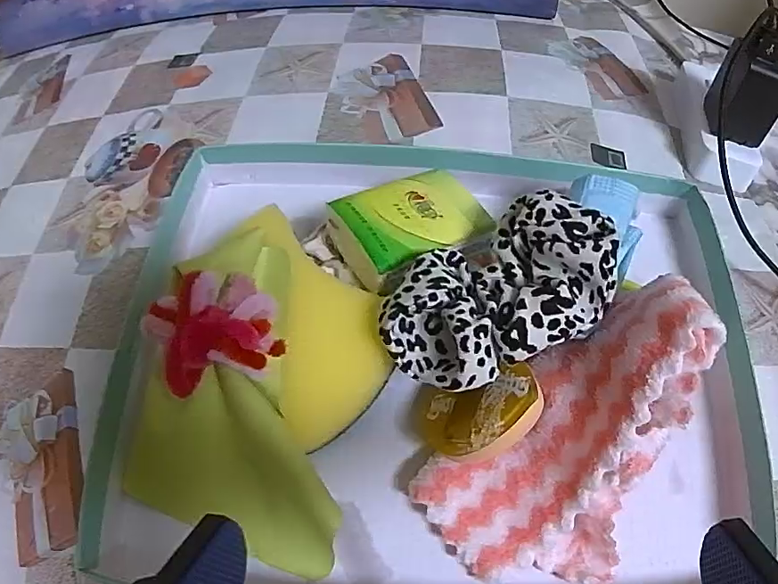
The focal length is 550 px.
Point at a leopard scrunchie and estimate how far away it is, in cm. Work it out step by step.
Position in the image: (503, 289)
Edges: (392, 360), (616, 229)
Size in pixels = √((616 − 392)² + (360 − 229)²) = 259 px
True size ≈ 9.7 cm
Distance = focal length × true size / size in pixels = 550 × 9.7 / 259 = 20.6 cm
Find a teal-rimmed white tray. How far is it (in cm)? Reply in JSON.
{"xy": [744, 356], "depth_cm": 24.8}
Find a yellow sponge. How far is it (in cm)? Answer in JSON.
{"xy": [325, 320], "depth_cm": 21.3}
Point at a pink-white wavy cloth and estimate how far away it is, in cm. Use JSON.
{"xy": [575, 436], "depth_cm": 21.3}
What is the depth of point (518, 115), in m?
0.348
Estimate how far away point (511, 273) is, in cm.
21.3
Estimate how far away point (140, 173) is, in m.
0.300
